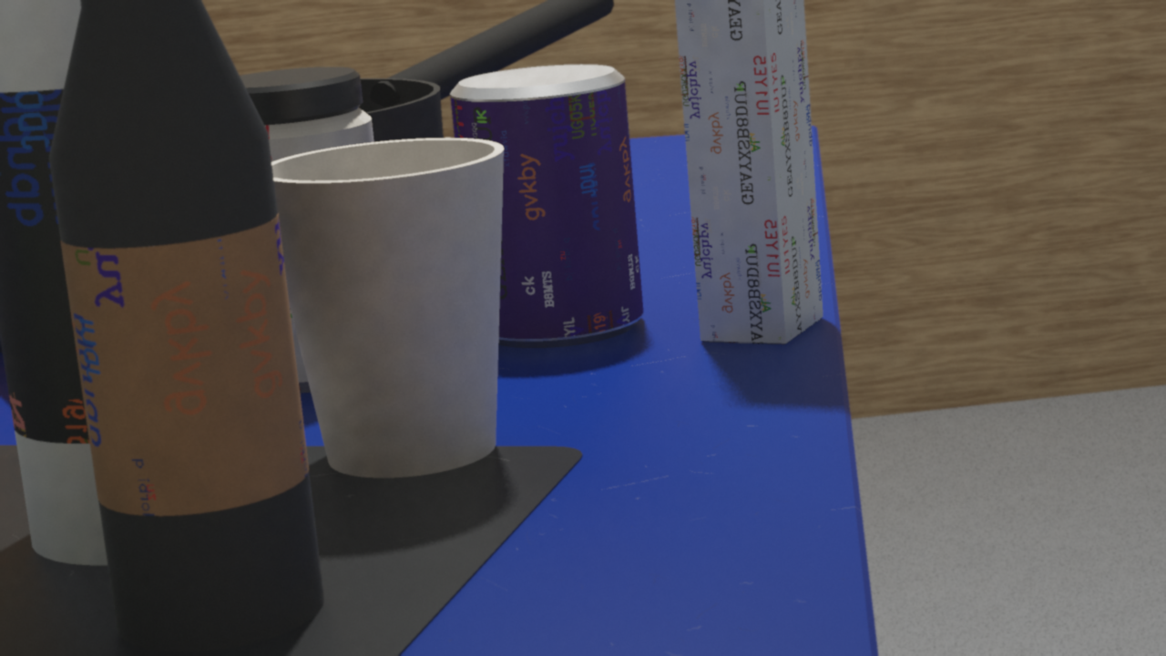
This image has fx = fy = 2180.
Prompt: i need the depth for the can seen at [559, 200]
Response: Around 90 cm

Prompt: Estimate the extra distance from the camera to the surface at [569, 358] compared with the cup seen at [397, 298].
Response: Around 17 cm

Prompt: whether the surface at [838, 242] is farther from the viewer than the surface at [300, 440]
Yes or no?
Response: Yes

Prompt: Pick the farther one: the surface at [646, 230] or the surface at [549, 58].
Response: The surface at [549, 58]

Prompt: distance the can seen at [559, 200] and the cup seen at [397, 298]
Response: Around 18 cm

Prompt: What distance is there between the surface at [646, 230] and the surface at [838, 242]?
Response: Around 235 cm

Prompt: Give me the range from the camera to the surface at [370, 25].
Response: Around 332 cm

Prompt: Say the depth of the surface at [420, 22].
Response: Around 333 cm

